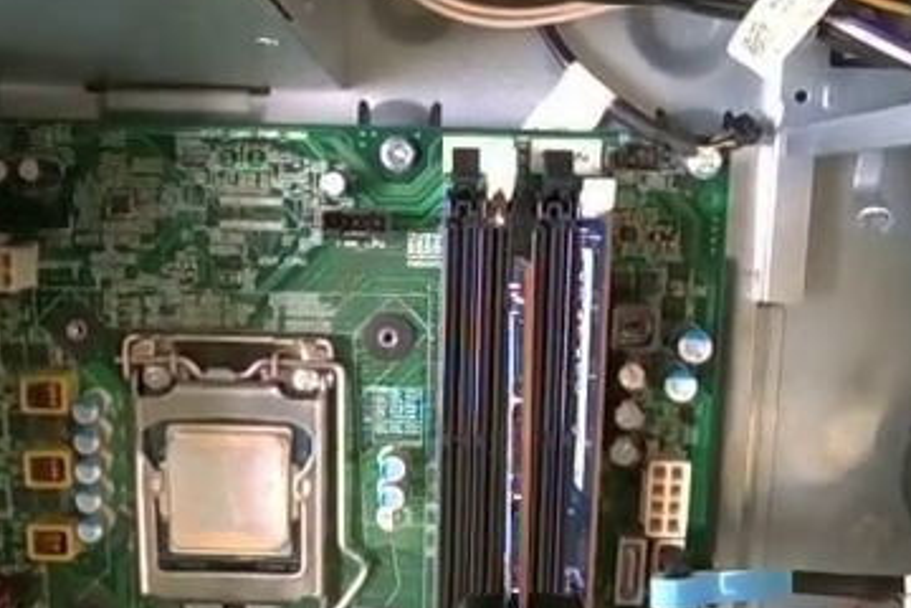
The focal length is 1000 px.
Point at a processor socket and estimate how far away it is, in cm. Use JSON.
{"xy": [236, 414], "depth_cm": 24.0}
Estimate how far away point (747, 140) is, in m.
0.234
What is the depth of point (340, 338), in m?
0.242
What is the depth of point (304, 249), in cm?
23.8
